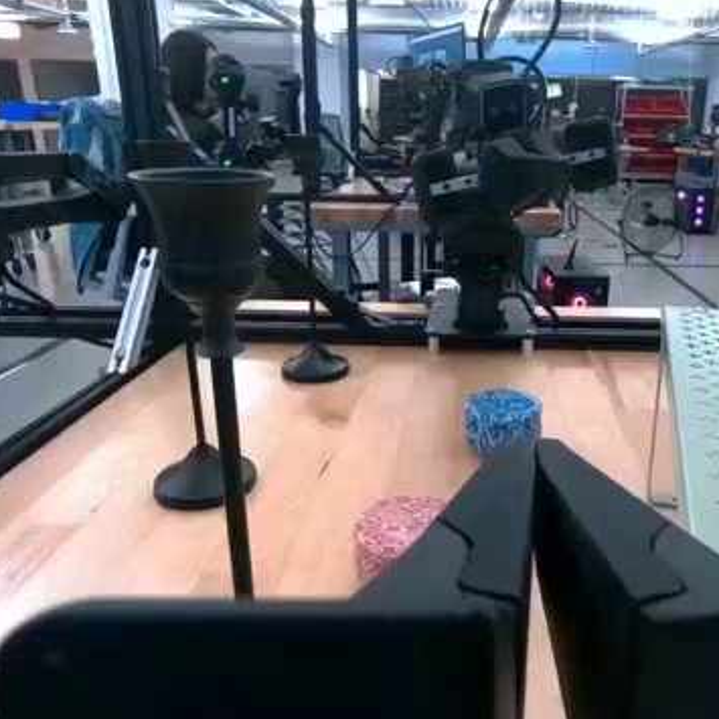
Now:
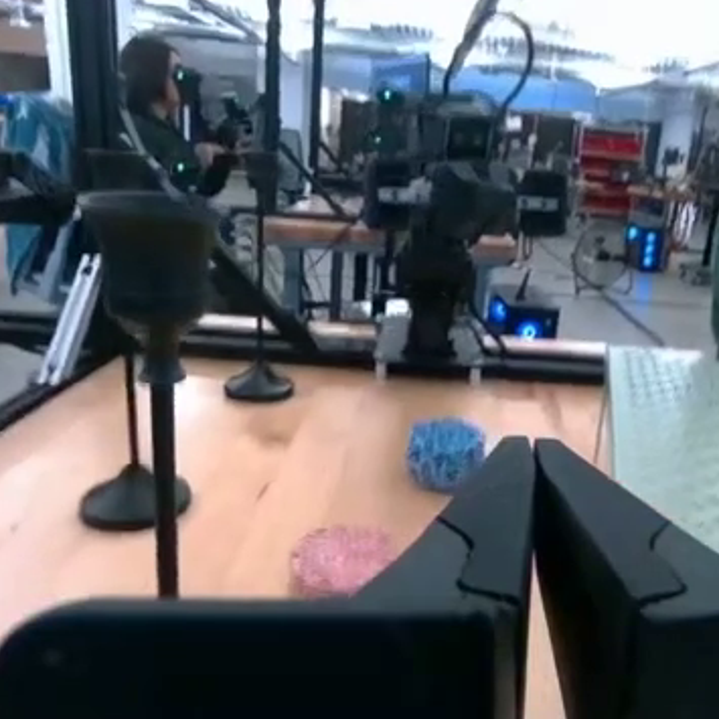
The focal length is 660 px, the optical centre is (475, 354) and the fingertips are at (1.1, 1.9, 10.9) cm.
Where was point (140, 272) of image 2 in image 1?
[192, 243]
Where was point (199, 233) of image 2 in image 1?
[248, 196]
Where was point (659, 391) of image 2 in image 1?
[718, 350]
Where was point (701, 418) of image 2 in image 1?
out of view
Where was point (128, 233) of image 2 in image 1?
[179, 202]
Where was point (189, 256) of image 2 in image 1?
[239, 222]
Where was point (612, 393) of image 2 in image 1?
[670, 354]
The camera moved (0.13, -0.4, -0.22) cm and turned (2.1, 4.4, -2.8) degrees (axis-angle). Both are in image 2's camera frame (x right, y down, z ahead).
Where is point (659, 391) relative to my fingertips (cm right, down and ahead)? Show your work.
In image 1: (718, 350)
Lens distortion: small
With the camera's turn undone = (718, 350) rotated by (-2.1, -4.4, 2.8) degrees = (661, 384)
Parallax in y = 384 - 391 = -7 px, too small to triangulate
Estimated depth ≈ 35.4 cm
Right of the camera = (x - centre x) * depth / focal length = (659 - 475) * 35.4 / 660 = 9.9 cm
Down from the camera = (y - centre y) * depth / focal length = (391 - 354) * 35.4 / 660 = 2.0 cm
Offset = (right, down, depth) - fingertips = (9.9, 2.0, 35.4) - (1.1, 1.9, 10.9) = (8.8, 0.1, 24.5) cm
Is that point where the fingertips would close? no
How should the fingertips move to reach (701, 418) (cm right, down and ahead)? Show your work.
In image 1: out of view, so can't triangulate
Estimated depth ≈ 32.3 cm
Right of the camera = (x - centre x) * depth / focal length = (701 - 475) * 32.3 / 660 = 11.1 cm
Down from the camera = (y - centre y) * depth / focal length = (418 - 354) * 32.3 / 660 = 3.1 cm
Offset = (right, down, depth) - fingertips = (11.1, 3.1, 32.3) - (1.1, 1.9, 10.9) = (10.0, 1.2, 21.4) cm
Is that point where the fingertips would close? no
